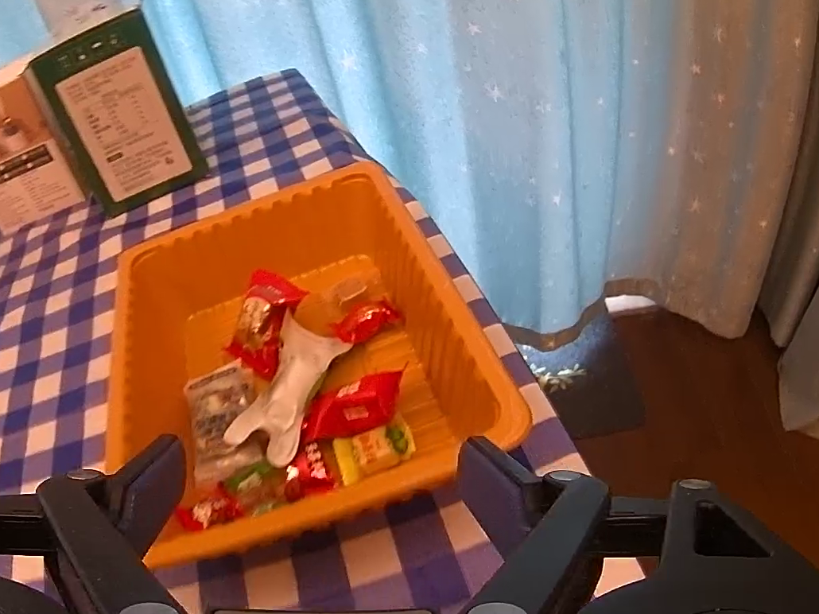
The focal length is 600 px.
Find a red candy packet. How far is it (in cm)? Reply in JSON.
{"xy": [356, 408], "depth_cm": 33.6}
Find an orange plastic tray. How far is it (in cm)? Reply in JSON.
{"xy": [339, 225], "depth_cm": 45.9}
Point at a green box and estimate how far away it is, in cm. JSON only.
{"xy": [105, 85], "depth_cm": 54.0}
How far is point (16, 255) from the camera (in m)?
0.64
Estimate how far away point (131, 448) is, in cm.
31.4
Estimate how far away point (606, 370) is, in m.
1.18
